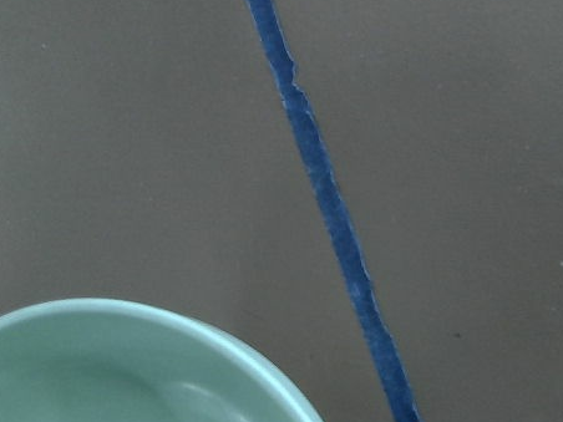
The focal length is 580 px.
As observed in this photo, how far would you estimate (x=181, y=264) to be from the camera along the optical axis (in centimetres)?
23.6

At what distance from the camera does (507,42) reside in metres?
0.197

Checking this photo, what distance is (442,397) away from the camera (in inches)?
7.88

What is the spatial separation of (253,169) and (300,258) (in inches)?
1.55

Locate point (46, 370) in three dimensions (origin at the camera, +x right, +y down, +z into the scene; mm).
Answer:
(-76, 52, 188)

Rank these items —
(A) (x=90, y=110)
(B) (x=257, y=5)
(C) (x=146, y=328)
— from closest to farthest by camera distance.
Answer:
(C) (x=146, y=328), (B) (x=257, y=5), (A) (x=90, y=110)

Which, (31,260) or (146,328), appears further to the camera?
(31,260)

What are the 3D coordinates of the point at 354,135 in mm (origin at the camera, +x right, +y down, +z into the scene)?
(27, -28, 214)

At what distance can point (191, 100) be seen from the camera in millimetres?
237

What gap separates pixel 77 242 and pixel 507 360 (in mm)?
180

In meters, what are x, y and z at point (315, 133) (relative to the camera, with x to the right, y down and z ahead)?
(0.013, -0.029, 0.219)

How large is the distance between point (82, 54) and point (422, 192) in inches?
6.16

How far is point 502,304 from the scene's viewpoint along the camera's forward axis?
0.195 m

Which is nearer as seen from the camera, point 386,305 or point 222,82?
point 386,305

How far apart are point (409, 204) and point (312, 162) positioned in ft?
0.132

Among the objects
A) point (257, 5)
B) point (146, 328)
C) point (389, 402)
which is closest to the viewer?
point (146, 328)

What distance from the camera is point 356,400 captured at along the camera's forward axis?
21.0 centimetres

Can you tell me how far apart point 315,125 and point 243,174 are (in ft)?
0.114

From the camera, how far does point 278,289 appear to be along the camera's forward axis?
0.729 feet

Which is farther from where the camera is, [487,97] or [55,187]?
[55,187]

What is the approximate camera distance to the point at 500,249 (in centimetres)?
19.6

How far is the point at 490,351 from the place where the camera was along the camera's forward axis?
0.642 ft

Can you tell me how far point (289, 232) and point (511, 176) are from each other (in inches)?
3.26
